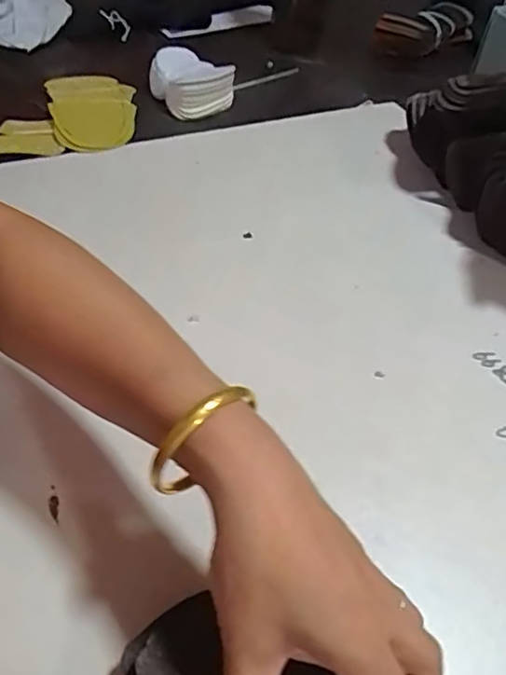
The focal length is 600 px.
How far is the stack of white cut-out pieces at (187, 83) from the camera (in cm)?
74.7
